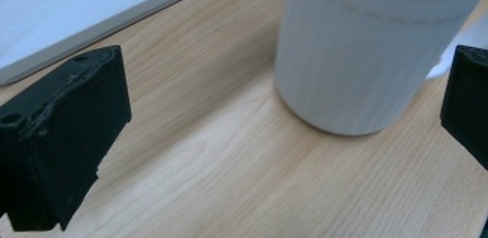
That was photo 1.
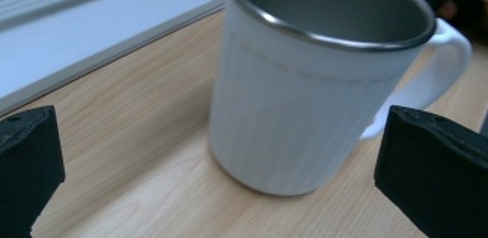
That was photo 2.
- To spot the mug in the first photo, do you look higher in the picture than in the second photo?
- yes
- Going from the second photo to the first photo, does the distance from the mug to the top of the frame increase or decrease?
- decrease
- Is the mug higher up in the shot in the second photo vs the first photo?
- no
